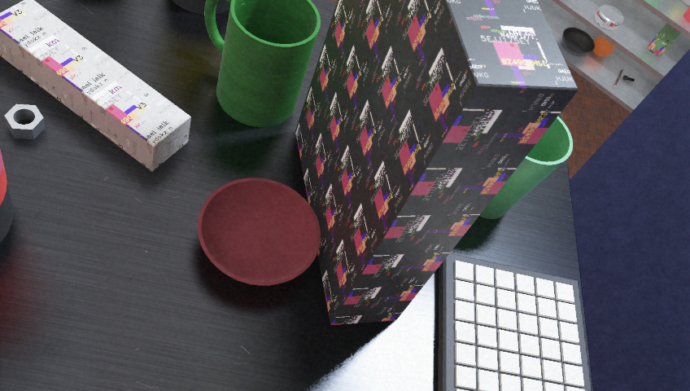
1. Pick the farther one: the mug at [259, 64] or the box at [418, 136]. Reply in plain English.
Probably the mug.
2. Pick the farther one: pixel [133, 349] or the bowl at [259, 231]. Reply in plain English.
Probably the bowl at [259, 231].
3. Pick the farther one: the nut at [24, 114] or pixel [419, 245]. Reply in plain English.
Probably the nut at [24, 114].
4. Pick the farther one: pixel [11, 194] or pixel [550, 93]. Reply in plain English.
Probably pixel [11, 194].
